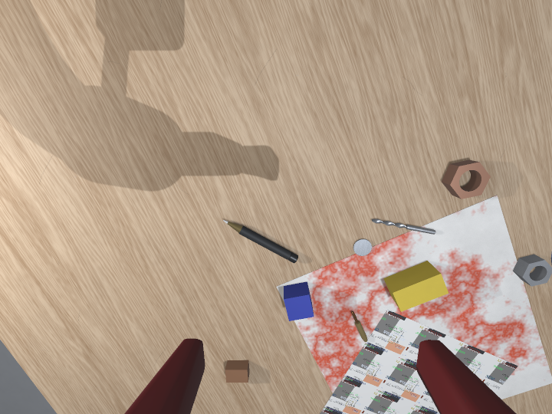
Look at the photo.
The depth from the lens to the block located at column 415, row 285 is 362 mm.
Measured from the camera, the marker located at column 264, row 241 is 379 mm away.
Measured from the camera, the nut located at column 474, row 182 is 354 mm away.
